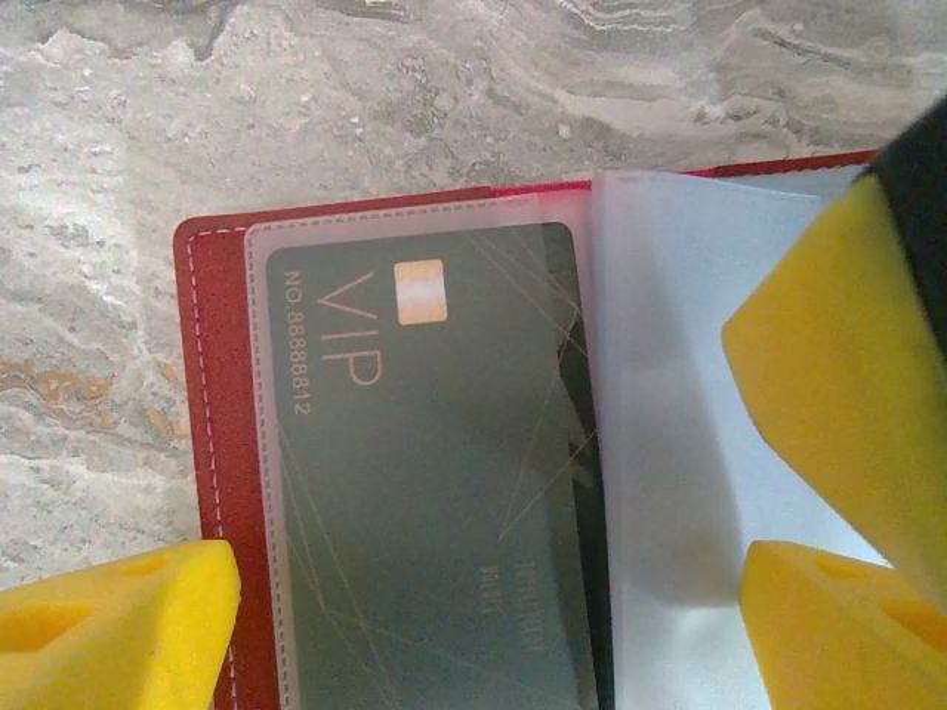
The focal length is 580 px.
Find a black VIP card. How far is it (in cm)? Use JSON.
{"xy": [438, 447], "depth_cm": 10.0}
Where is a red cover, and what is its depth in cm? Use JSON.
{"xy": [209, 243], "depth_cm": 10.9}
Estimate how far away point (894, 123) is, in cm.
11.5
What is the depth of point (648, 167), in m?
0.114
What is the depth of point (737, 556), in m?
0.099
